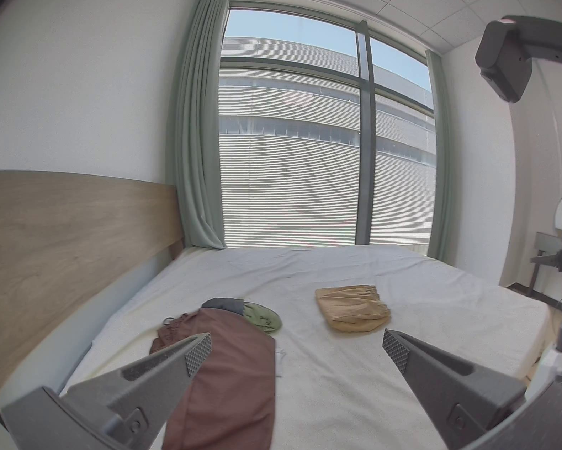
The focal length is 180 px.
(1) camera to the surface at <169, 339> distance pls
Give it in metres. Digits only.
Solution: 0.4
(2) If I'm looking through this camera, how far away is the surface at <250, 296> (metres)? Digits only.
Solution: 0.7
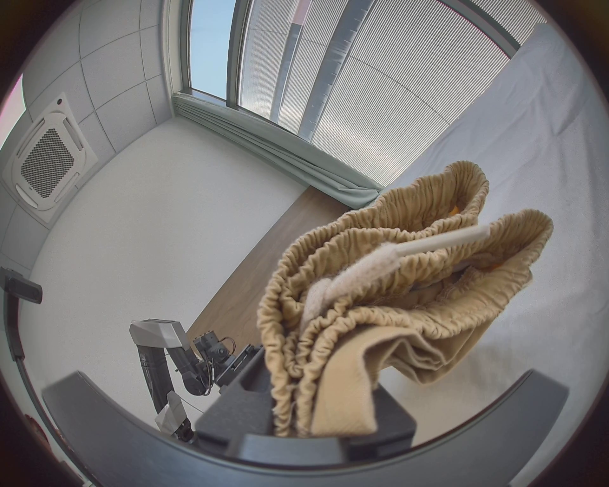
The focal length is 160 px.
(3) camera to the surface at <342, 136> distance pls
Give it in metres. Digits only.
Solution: 1.0
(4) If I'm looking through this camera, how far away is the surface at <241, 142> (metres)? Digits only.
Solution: 1.3
